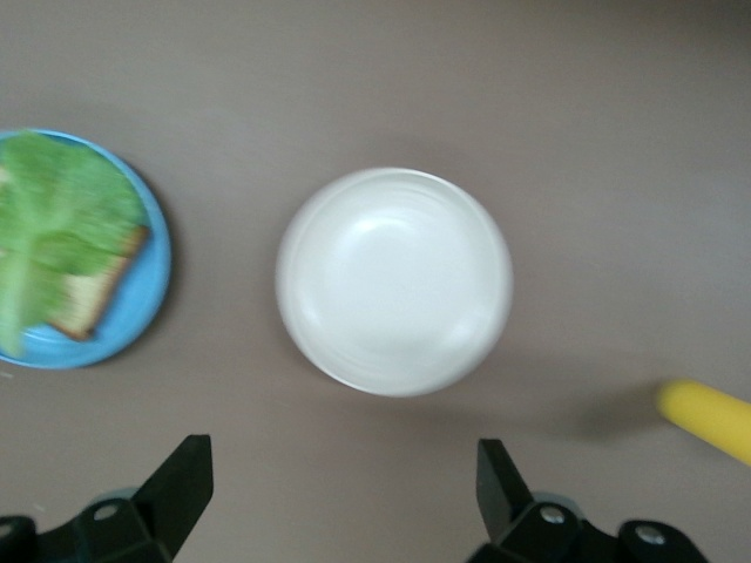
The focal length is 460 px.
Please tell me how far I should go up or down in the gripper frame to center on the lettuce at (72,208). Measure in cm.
The gripper should go 10 centimeters up.
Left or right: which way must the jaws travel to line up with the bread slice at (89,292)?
I'm going with left.
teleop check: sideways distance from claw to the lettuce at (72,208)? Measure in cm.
Should be 23 centimeters left.
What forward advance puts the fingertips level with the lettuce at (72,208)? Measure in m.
Approx. 0.21 meters.
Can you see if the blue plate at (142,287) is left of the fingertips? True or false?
True
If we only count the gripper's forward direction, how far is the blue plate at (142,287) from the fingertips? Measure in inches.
Around 9 inches to go.
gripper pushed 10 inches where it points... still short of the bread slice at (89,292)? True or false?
False
